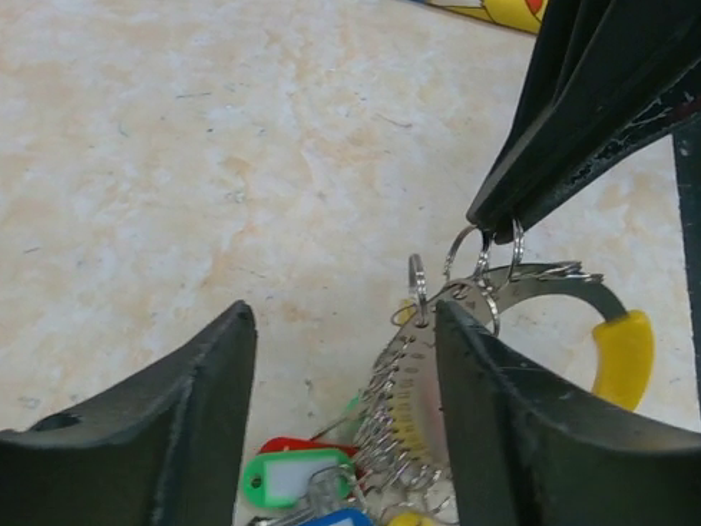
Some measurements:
(1) how far away is the spot at (227, 184) from the camera in this shot
Give it in cm. No need to be exact.
Solution: 34 cm
(2) Please report the distance between the lens and the spot at (354, 179). Give it in cm. No need to be exact.
Solution: 35 cm
(3) In this picture, how far from the camera is the spot at (288, 373) in cm? No need to be exact.
Solution: 28 cm
(4) From this vantage point, how far off is the spot at (162, 498) in cm? No need to be exact.
Solution: 8 cm
(5) Can you tell how far the spot at (584, 305) is from the camera in cm? No need to be exact.
Solution: 31 cm
(6) The spot at (549, 439) is how far from the camera in cm? No need to be exact.
Solution: 7 cm
